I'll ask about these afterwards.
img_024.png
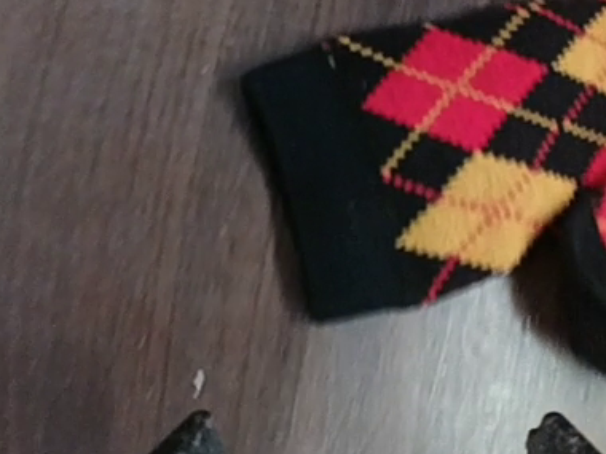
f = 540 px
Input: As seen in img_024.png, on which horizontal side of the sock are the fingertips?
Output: left
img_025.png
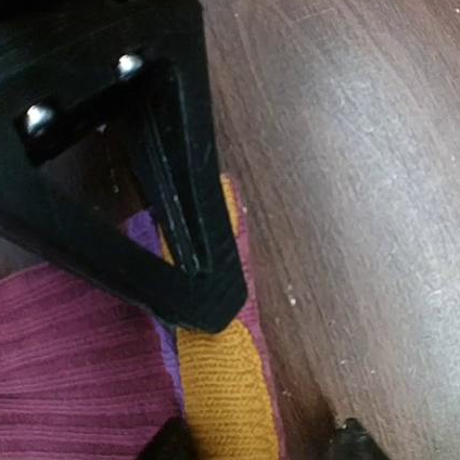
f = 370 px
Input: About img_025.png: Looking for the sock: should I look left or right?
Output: left
